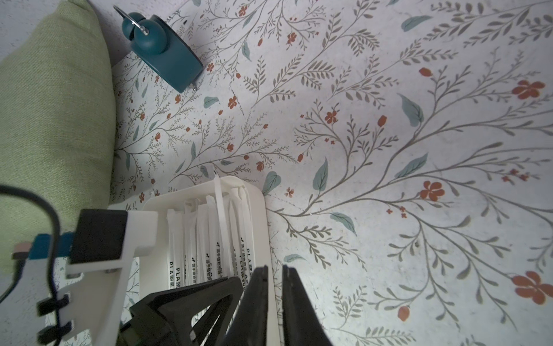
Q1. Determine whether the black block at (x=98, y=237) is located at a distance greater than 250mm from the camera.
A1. no

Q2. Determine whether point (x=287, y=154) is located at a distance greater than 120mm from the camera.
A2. yes

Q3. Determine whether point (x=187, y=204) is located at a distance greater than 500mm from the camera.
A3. no

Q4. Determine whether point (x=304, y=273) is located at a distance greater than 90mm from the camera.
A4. yes

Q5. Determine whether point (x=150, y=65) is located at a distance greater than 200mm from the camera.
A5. yes

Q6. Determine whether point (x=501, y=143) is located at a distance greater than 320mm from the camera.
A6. no

